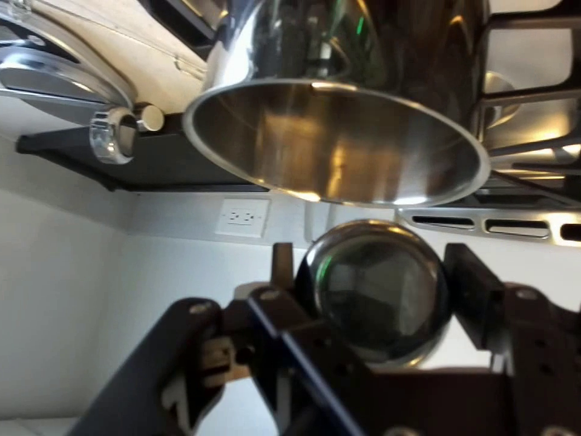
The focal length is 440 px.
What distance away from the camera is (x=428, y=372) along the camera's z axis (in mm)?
96

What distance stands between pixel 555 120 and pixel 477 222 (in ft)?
0.838

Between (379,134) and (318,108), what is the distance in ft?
0.160

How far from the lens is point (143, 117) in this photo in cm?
56.5

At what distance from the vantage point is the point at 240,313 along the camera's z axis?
122mm

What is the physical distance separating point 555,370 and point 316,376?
0.047 m

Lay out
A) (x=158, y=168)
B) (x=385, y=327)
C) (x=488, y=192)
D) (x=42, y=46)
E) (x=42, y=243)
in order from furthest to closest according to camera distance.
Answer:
(x=42, y=243), (x=158, y=168), (x=488, y=192), (x=42, y=46), (x=385, y=327)

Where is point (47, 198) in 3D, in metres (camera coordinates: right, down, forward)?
(-0.498, -0.040, 0.906)

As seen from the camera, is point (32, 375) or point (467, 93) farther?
point (32, 375)

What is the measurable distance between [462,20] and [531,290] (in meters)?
0.157

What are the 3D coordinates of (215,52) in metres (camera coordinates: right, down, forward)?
(-0.039, -0.085, 0.227)

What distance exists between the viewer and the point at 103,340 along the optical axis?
1.012 meters

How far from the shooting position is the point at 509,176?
0.519 meters

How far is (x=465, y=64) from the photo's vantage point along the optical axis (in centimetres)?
22.0

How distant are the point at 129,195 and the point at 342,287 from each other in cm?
99.5

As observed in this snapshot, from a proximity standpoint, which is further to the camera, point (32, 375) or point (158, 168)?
point (32, 375)

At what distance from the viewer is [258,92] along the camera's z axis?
314 millimetres

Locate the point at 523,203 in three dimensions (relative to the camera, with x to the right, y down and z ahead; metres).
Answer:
(0.297, -0.019, 0.572)

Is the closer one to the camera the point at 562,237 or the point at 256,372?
the point at 256,372

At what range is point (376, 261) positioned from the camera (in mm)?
154

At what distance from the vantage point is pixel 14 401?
0.890 m

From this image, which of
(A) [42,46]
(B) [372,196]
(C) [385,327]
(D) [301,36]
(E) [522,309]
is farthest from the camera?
(A) [42,46]

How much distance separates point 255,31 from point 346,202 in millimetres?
155
